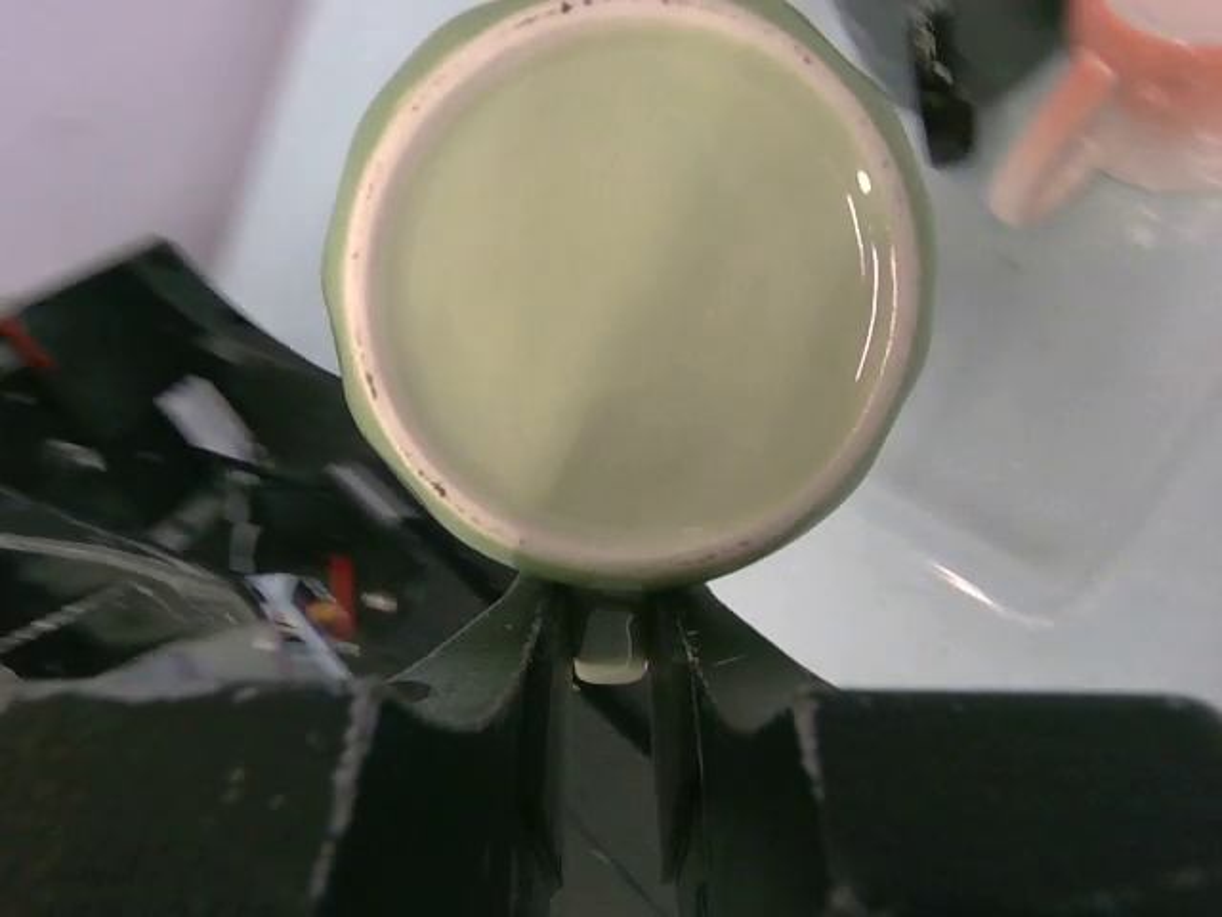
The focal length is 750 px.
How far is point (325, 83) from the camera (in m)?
0.571
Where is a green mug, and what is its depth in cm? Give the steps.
Location: (631, 266)
Edges: (327, 294), (930, 294)
Size in pixels = 930 - 327 = 603 px
Physical size ~ 7.6 cm
Depth = focal length * physical size / size in pixels = 750 * 7.6 / 603 = 9.5 cm
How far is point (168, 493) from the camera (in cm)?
27.7
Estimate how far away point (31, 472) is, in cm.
23.9
